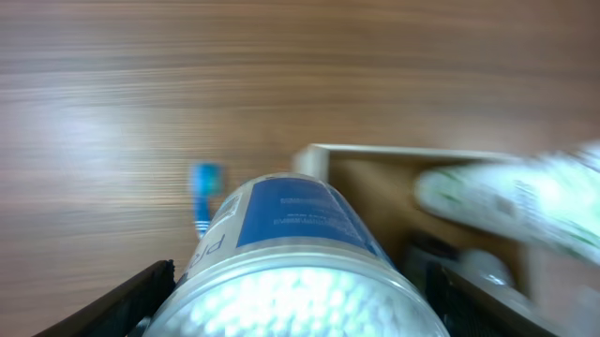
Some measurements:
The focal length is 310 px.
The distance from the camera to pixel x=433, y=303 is 87 mm.
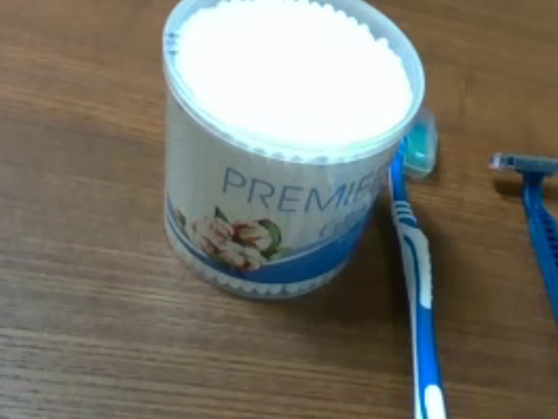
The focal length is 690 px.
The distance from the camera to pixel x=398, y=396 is 236 mm.
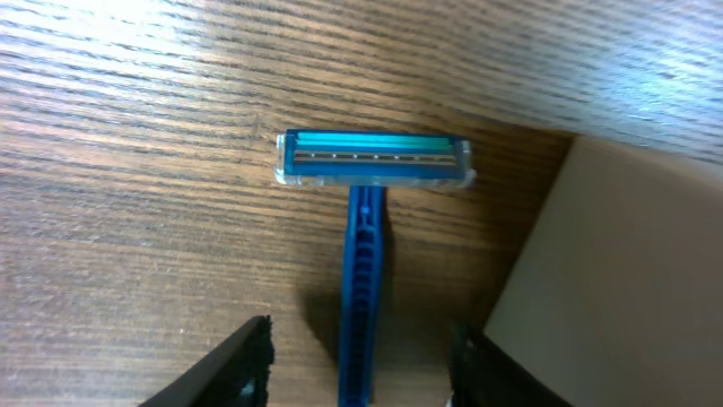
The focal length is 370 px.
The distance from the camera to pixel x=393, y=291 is 120 mm.
